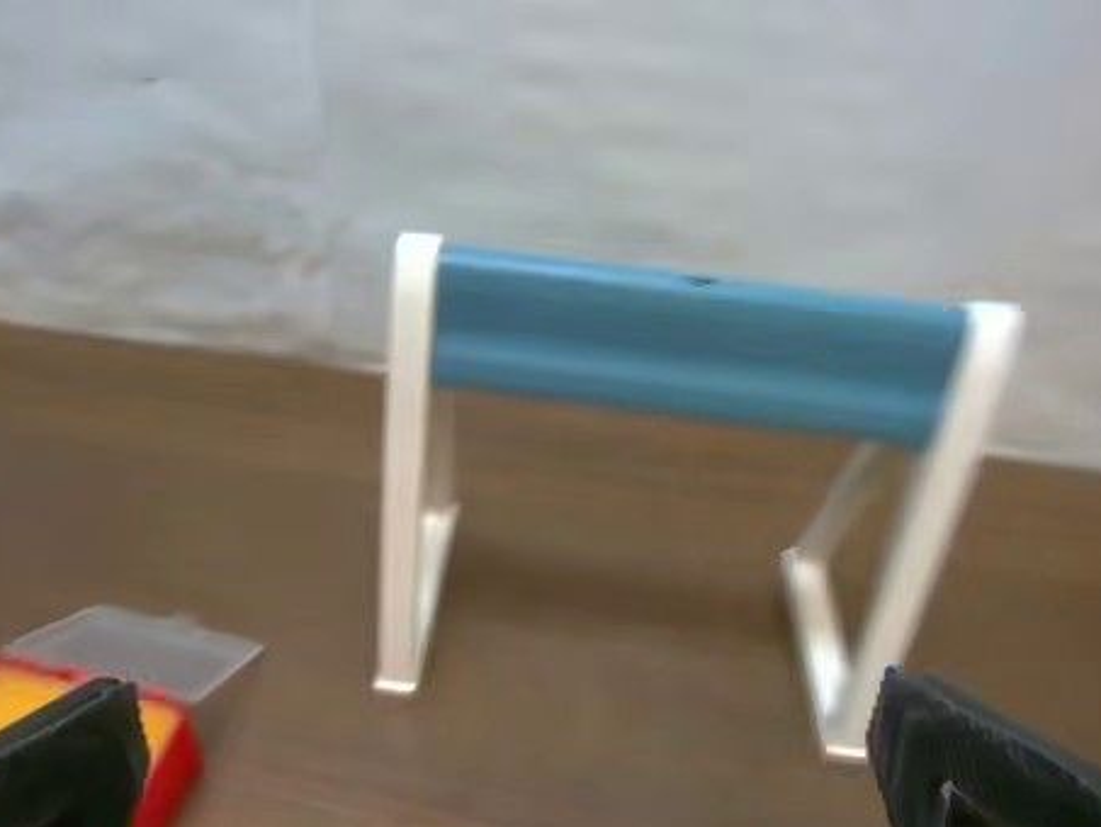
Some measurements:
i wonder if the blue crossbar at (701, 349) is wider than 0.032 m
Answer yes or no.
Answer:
yes
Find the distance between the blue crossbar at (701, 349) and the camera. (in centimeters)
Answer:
39.9 cm
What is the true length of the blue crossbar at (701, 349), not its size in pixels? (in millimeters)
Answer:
254 mm
